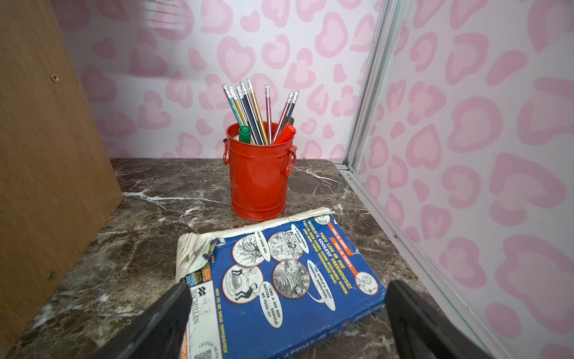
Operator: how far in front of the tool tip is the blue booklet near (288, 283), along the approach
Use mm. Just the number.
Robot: 74
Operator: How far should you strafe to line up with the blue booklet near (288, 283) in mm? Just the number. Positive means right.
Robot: -2
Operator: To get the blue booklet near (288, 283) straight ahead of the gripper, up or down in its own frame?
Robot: down
